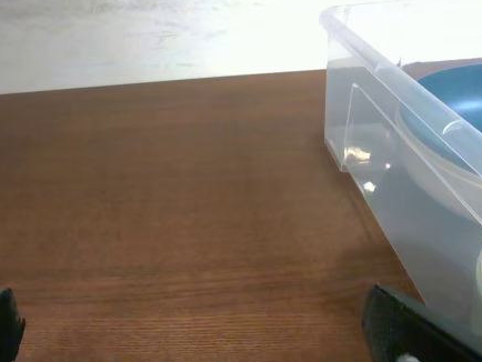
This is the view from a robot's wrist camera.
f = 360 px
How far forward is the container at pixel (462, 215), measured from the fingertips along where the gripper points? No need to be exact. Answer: approx. 9cm
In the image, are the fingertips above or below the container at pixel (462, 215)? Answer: below
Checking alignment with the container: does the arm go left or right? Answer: right
